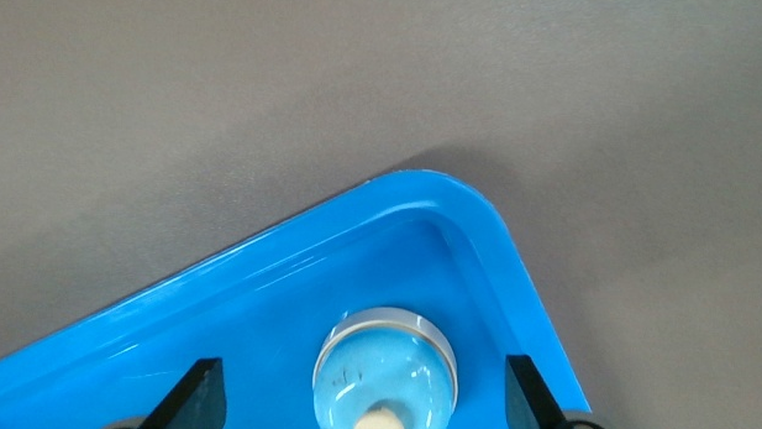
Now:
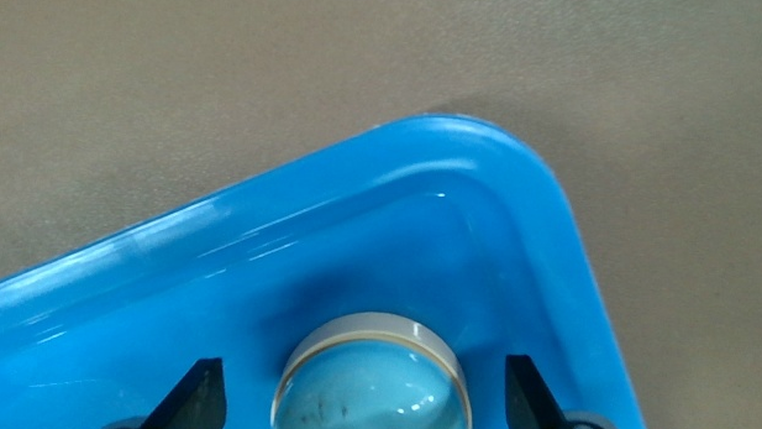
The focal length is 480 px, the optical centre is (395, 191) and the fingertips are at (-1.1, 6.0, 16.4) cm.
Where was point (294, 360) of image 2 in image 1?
[328, 342]
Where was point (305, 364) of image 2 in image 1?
[334, 345]
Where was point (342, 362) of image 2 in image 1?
[360, 343]
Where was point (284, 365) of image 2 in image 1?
[320, 347]
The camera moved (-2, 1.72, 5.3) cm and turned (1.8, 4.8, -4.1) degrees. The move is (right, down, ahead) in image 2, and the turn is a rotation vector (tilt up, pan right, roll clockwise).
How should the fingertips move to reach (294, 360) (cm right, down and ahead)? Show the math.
In image 1: (328, 342)
Lens distortion: small
Corrected for the turn = (328, 342) rotated by (-1.8, -4.8, 4.1) degrees = (274, 355)
Disparity in x = 274 - 294 = -20 px
Pixels from centre = 274 - 395 = -121 px
Depth = (focal length * move right - pixels from centre * move ahead) / disparity = (480 * (-2) - (-121) * 5.3) / (-20) = (-960 - (-641.3)) / (-20) = -318.7 / (-20) = 15.9 cm
Right of the camera = (x - centre x) * depth / focal length = (294 - 395) * 15.9 / 480 = -3.3 cm
Down from the camera = (y - centre y) * depth / focal length = (360 - 191) * 15.9 / 480 = 5.6 cm
From the fingertips = (right, down, depth) - fingertips = (-3.3, 5.6, 15.9) - (-1.1, 6.0, 16.4) = (-2.2, -0.4, -0.5) cm
Would closing now pinch that exact spot? maybe
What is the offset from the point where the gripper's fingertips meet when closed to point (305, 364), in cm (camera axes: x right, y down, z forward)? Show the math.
In image 1: (334, 345)
Lens distortion: small
Corrected for the turn = (334, 345) rotated by (-1.8, -4.8, 4.1) degrees = (280, 358)
Disparity in x = 280 - 305 = -25 px
Pixels from centre = 280 - 395 = -115 px
Depth = (focal length * move right - pixels from centre * move ahead) / disparity = (480 * (-2) - (-115) * 5.3) / (-25) = (-960 - (-609.5)) / (-25) = -350.5 / (-25) = 14.0 cm
Right of the camera = (x - centre x) * depth / focal length = (305 - 395) * 14.0 / 480 = -2.6 cm
Down from the camera = (y - centre y) * depth / focal length = (364 - 191) * 14.0 / 480 = 5.0 cm
From the fingertips = (right, down, depth) - fingertips = (-2.6, 5.0, 14.0) - (-1.1, 6.0, 16.4) = (-1.5, -1.0, -2.4) cm
Would closing now pinch that exact spot? maybe
